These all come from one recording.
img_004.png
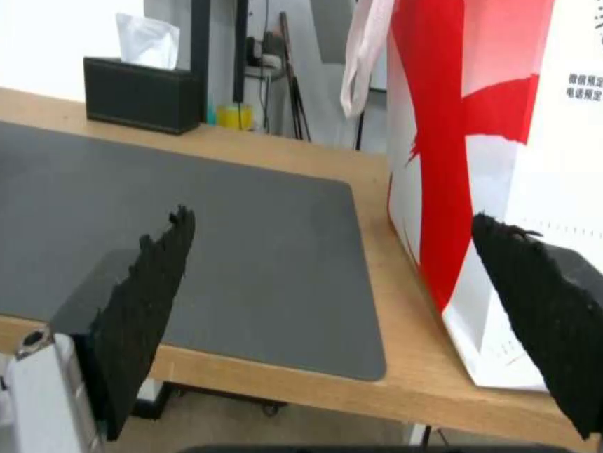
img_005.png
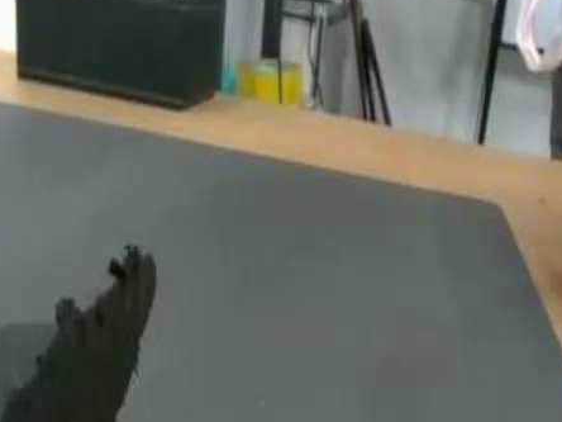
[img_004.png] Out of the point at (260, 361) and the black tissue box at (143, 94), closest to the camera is the point at (260, 361).
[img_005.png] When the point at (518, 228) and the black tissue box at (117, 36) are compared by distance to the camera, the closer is the point at (518, 228).
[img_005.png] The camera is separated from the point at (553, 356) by 34 cm.
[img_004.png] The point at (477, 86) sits 22 cm from the camera.
